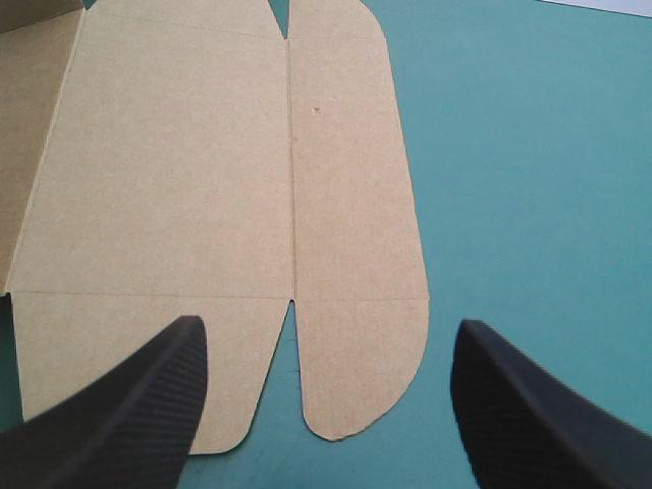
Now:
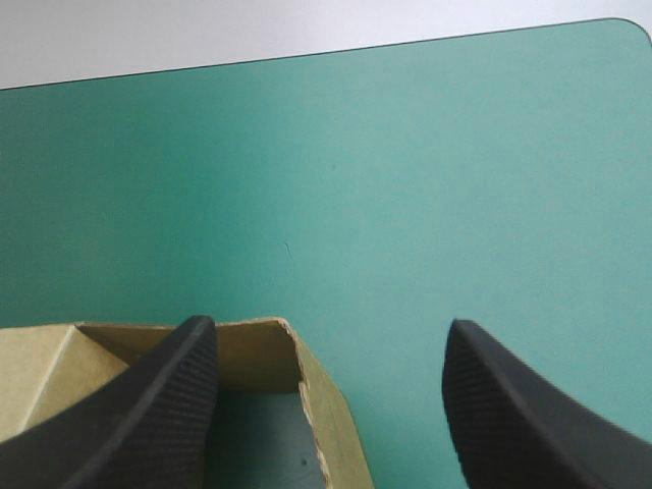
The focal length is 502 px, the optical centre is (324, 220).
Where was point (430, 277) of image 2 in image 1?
[469, 175]
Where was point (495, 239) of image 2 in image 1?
[534, 158]
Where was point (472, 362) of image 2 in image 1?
on the gripper
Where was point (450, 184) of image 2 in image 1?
[499, 106]
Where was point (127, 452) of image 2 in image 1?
on the gripper
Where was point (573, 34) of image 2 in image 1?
[623, 19]
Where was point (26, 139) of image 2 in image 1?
out of view
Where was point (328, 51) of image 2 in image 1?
out of view
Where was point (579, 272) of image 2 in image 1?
[607, 200]
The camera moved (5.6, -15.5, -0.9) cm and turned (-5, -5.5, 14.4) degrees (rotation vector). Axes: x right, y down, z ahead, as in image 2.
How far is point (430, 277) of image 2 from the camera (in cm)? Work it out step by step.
Same point in image 1: (469, 175)
Lens distortion: small
With the camera's turn undone = (469, 175) rotated by (5, 5.5, -14.4) degrees = (503, 86)
Shift in y = 86 - 277 = -191 px
Pixels from centre = 86 - 220 = -134 px
Depth = (focal length * move down - pixels from centre * move ahead) / shift = (502 * (-15.5) - (-134) * (-0.9)) / (-191) = (-7781 - 120.6) / (-191) = -7901.6 / (-191) = 41.4 cm
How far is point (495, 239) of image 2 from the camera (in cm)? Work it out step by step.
Same point in image 1: (534, 158)
Lens distortion: small
With the camera's turn undone = (534, 158) rotated by (5, 5.5, -14.4) degrees = (568, 49)
Shift in y = 49 - 239 = -190 px
Pixels from centre = 49 - 220 = -171 px
Depth = (focal length * move down - pixels from centre * move ahead) / shift = (502 * (-15.5) - (-171) * (-0.9)) / (-190) = (-7781 - 153.9) / (-190) = -7934.9 / (-190) = 41.8 cm
